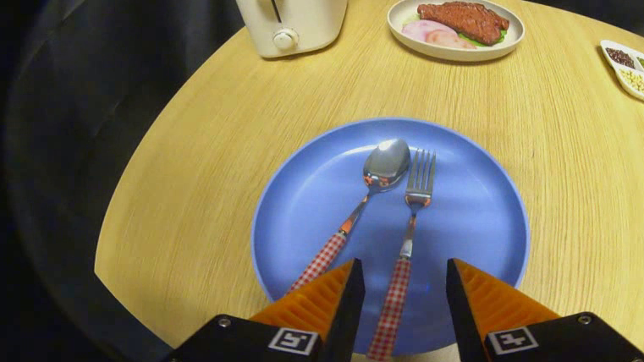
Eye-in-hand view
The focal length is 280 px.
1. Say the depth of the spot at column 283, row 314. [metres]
0.104 metres
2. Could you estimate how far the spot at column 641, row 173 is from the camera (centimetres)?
14.5 centimetres
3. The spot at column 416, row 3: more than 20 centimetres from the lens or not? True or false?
true
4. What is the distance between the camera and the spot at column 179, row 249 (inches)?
10.7 inches
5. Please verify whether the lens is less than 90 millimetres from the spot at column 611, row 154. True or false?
false
